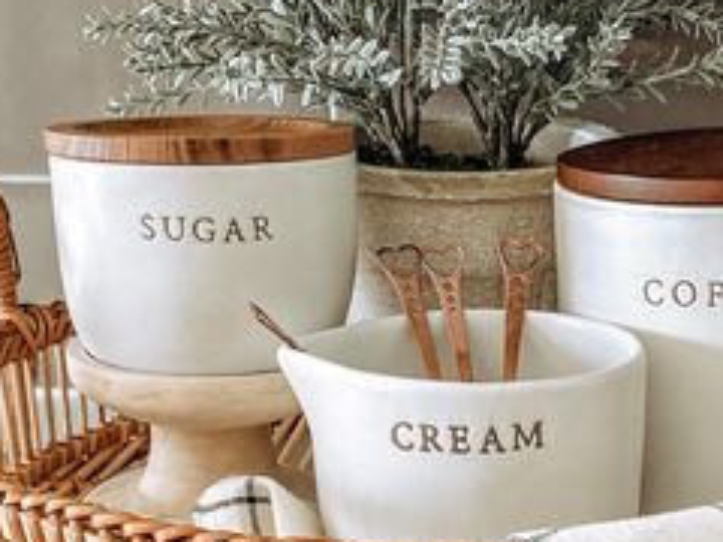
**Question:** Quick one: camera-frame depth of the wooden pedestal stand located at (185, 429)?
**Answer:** Somewhere near 0.953 meters.

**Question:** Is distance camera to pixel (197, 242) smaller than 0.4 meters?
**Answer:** No

